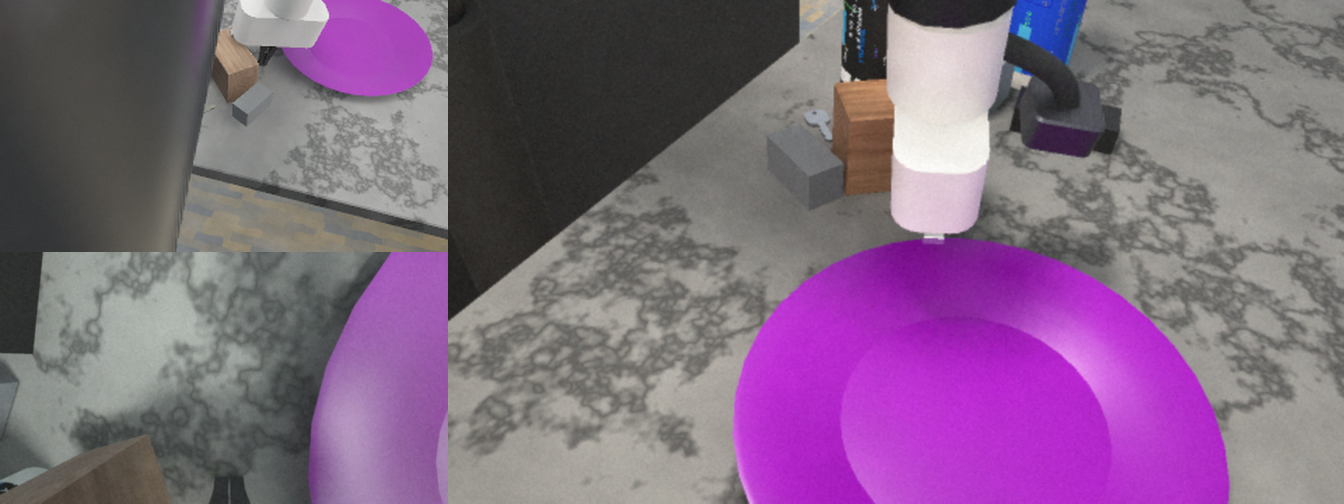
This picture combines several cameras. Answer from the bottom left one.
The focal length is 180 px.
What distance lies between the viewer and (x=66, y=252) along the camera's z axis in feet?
0.33

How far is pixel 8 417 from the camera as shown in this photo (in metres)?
0.12

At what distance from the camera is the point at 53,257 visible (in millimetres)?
103

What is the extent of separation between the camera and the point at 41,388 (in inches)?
4.45

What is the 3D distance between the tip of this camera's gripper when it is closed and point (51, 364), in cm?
12.3

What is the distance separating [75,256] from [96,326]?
3.9cm

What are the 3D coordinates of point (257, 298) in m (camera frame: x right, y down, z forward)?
(0.015, -0.037, 0.084)

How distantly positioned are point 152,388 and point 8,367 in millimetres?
101

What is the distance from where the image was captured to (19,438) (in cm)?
12.0

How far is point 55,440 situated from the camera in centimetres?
11.5

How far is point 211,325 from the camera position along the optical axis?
89 millimetres

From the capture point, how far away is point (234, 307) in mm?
87

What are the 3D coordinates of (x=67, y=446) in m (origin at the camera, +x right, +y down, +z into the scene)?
(-0.096, 0.042, 0.113)

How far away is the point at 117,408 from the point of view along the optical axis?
0.10 meters

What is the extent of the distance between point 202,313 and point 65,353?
0.09 metres

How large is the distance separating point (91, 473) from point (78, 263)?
0.11m

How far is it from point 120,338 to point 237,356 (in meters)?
0.07

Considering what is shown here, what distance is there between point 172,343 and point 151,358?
1.5cm

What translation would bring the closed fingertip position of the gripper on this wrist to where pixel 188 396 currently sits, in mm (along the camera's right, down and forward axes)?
(-21, -42, 3)

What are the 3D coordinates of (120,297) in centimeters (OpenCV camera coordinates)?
(-5.5, -4.3, 9.7)
